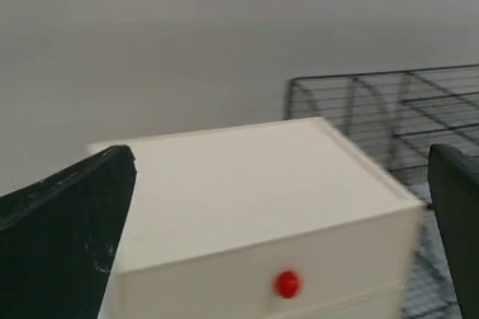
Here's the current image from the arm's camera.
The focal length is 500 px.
The red knob has a depth from the camera of 14in.
